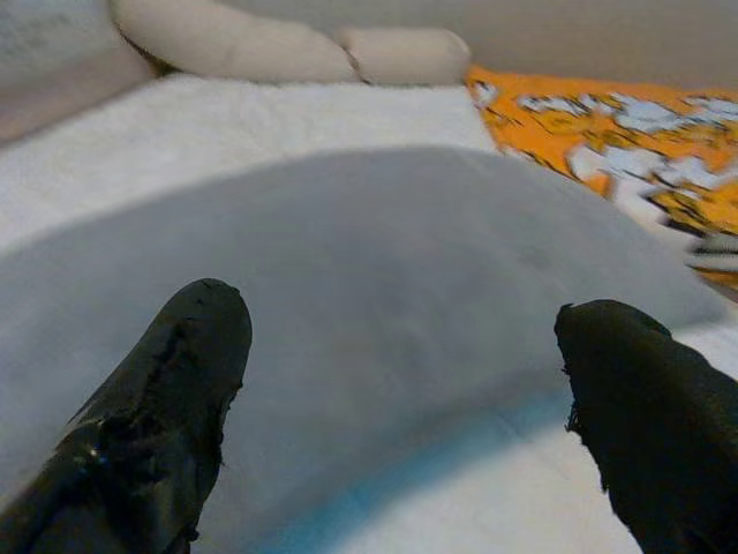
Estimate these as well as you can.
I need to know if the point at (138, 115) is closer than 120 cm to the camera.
yes
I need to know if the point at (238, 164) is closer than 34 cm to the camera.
no
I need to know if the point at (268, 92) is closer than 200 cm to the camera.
yes
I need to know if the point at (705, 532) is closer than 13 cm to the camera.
yes
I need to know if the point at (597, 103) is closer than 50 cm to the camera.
no
